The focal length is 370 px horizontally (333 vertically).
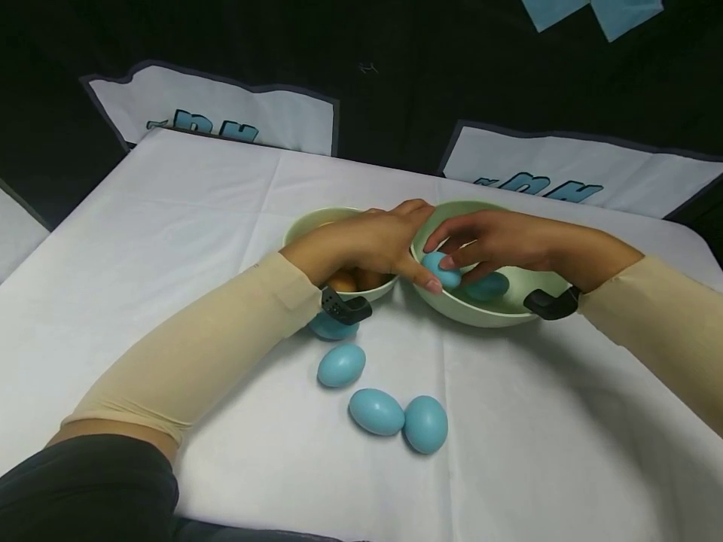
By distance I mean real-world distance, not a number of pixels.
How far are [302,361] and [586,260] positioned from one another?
1.018 feet

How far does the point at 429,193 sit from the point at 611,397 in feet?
1.355

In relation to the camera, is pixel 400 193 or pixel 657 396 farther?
pixel 400 193

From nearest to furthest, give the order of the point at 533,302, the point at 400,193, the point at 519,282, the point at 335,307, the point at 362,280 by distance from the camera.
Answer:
the point at 335,307 < the point at 533,302 < the point at 362,280 < the point at 519,282 < the point at 400,193

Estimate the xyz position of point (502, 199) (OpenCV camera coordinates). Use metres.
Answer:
(0.248, -0.141, 0.662)

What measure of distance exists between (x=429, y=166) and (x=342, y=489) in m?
0.550

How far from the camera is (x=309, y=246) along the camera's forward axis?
0.350 m

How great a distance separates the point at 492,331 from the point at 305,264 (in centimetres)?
27.9

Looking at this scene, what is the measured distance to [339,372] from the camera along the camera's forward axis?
39.3cm

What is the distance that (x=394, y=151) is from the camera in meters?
0.628

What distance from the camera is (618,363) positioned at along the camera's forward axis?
47.0cm

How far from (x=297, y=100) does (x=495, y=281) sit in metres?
0.432

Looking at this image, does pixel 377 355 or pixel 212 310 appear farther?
pixel 377 355

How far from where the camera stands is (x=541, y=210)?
684mm

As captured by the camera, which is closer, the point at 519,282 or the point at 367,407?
the point at 367,407

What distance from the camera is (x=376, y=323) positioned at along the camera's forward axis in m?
0.466

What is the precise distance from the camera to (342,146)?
0.639 metres

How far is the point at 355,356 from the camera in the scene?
40.4 cm

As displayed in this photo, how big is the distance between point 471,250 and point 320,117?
1.211ft

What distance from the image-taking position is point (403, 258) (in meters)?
0.406

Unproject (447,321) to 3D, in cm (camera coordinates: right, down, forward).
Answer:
(11.1, 7.4, 48.0)

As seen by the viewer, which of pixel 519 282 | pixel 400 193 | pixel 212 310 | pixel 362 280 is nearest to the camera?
pixel 212 310

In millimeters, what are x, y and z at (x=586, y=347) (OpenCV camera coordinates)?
(284, 107, 480)
